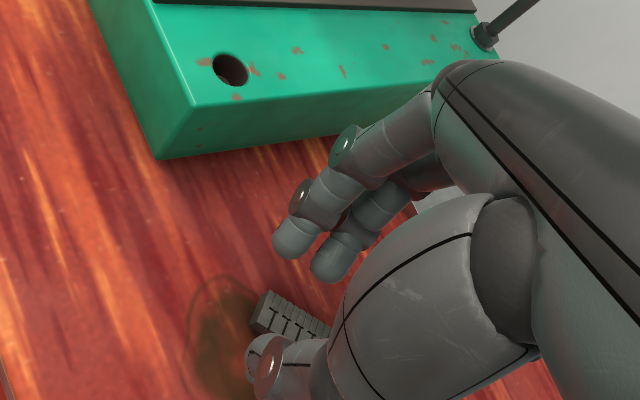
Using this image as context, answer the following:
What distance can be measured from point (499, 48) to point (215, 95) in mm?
456

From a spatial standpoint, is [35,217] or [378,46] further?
[378,46]

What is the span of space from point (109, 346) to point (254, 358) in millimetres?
58

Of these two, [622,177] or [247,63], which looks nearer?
[622,177]

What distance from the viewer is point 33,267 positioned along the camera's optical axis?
18.8 cm

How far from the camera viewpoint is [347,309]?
10.7 centimetres

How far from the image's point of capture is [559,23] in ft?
1.707

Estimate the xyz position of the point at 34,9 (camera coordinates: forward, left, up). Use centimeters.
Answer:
(23.2, 13.1, 8.7)

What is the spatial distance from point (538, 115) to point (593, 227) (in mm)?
32

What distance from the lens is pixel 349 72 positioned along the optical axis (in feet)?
0.878

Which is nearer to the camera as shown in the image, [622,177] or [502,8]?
[622,177]

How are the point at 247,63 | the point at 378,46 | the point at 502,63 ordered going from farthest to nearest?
the point at 378,46 → the point at 247,63 → the point at 502,63

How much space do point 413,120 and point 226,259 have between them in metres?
0.120

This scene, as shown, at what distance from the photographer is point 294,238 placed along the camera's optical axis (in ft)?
0.674

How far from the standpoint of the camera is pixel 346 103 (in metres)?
0.277

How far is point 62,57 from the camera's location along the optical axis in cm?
23.0

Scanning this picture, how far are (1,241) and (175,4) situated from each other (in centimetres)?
11.8

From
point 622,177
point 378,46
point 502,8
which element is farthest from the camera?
point 502,8

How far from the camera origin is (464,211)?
0.299 feet

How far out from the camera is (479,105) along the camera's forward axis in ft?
0.365

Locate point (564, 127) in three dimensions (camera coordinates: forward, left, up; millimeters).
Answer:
(90, -43, 13)

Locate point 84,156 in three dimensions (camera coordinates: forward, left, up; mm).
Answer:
(216, 101, 19)

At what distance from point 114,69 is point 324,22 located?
0.364 feet
